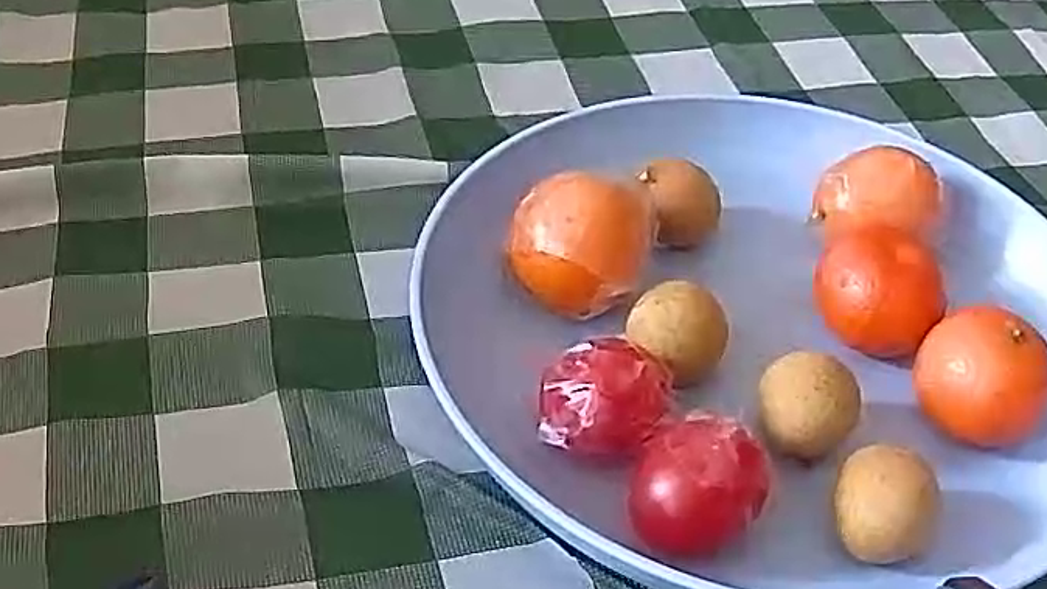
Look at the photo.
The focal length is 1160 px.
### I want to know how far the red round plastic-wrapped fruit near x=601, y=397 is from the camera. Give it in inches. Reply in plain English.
Looking through the camera, the red round plastic-wrapped fruit near x=601, y=397 is about 10.3 inches away.

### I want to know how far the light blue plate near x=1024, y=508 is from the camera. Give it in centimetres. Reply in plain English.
The light blue plate near x=1024, y=508 is at a depth of 27.0 centimetres.

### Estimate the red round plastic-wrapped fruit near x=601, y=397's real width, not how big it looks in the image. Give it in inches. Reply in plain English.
The red round plastic-wrapped fruit near x=601, y=397 is approximately 1.1 inches in width.

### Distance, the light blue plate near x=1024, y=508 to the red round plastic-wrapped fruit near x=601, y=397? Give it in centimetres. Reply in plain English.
A string stretched from the light blue plate near x=1024, y=508 to the red round plastic-wrapped fruit near x=601, y=397 would measure 11.1 centimetres.

